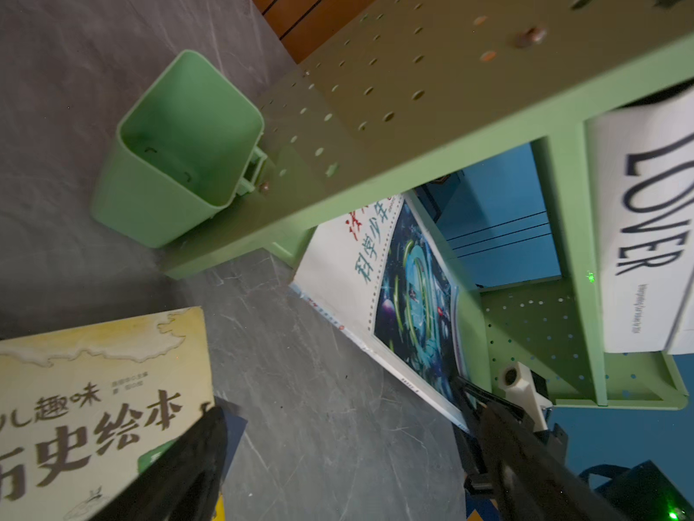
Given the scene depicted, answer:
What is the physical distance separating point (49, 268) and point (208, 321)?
0.108 meters

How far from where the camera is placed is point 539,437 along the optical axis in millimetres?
282

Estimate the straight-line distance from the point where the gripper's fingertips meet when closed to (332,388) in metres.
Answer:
0.290

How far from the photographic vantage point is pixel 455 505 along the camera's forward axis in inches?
22.43

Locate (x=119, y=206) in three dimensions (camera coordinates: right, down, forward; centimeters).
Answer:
(-14.0, -3.2, 18.5)

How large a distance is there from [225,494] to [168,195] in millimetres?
229

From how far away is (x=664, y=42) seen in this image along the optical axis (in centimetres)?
7.2

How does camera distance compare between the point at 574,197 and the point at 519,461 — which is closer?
the point at 519,461

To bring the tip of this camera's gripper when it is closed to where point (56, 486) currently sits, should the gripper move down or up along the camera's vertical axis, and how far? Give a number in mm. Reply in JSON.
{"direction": "down", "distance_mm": 59}

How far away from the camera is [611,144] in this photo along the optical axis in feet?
0.312

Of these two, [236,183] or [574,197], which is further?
[236,183]

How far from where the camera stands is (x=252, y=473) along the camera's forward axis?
267 mm

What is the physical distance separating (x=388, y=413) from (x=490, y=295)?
0.302m

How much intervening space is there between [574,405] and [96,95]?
647 mm

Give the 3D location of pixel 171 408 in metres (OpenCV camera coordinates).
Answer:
(-0.117, 0.092, 0.201)

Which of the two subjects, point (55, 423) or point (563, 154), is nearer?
point (563, 154)

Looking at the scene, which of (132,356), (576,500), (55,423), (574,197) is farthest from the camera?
(132,356)

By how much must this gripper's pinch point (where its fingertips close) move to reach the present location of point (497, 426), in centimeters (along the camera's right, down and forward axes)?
(4.3, -0.1, -0.7)

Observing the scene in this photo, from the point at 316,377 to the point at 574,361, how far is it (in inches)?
16.07

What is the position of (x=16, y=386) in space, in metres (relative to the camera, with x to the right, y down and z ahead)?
(-0.161, 0.058, 0.149)

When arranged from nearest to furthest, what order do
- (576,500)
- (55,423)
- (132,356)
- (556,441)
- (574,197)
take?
(576,500) → (574,197) → (55,423) → (132,356) → (556,441)

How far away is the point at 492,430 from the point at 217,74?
0.767 ft

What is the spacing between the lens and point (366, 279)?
0.233 m

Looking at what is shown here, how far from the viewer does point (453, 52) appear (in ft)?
0.424

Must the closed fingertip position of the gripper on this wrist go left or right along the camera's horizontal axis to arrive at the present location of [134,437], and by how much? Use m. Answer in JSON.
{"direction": "left", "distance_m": 0.132}

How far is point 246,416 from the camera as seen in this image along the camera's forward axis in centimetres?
27.4

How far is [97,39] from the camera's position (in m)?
0.240
